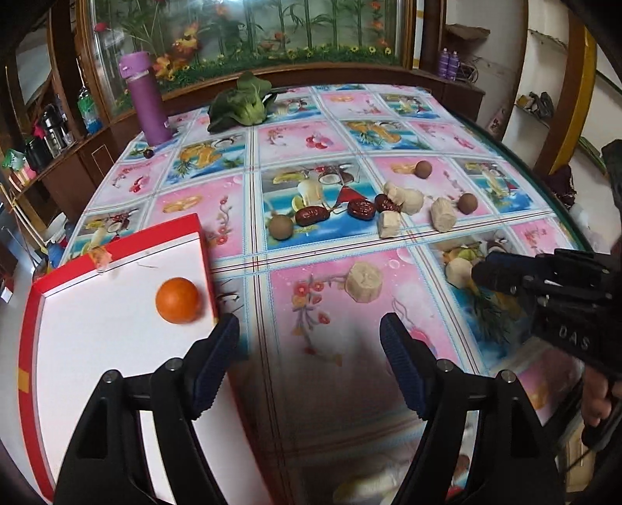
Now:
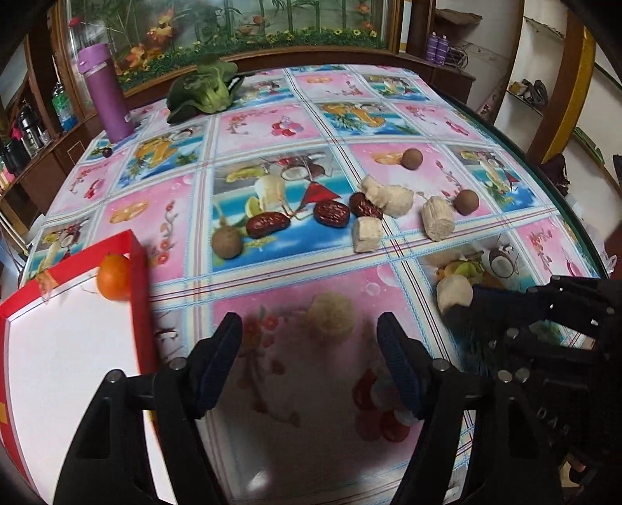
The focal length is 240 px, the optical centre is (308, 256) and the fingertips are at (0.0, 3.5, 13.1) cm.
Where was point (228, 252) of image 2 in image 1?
[282, 235]
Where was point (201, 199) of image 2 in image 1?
[252, 196]
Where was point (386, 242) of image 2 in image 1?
[403, 232]
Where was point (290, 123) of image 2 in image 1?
[321, 137]
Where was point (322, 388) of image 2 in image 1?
[359, 335]
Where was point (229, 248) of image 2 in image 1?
[283, 231]
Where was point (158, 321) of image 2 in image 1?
[220, 287]
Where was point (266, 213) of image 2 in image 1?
[311, 206]
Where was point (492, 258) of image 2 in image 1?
[489, 248]
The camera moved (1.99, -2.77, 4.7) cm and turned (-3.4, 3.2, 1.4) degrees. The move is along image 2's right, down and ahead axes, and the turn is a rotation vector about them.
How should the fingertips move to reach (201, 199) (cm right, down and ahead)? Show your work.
Match in image 1: (252, 196)
Lens distortion: too large to triangulate
Depth by eye ≈ 19.9 cm
Right of the camera ≈ -9.7 cm
Down from the camera ≈ -5.1 cm
From the fingertips = (right, down, depth) − fingertips = (-9.7, -5.1, 19.9) − (0.0, 3.5, 13.1) = (-9.7, -8.6, 6.8) cm
Would closing now pinch that exact spot? no
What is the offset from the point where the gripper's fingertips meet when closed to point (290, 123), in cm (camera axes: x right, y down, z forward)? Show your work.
Match in image 1: (321, 137)
Lens distortion: too large to triangulate
Depth by eye ≈ 27.7 cm
Right of the camera ≈ -2.3 cm
Down from the camera ≈ -17.3 cm
From the fingertips = (right, down, depth) − fingertips = (-2.3, -17.3, 27.7) − (0.0, 3.5, 13.1) = (-2.3, -20.8, 14.6) cm
Would closing now pinch that exact spot? no
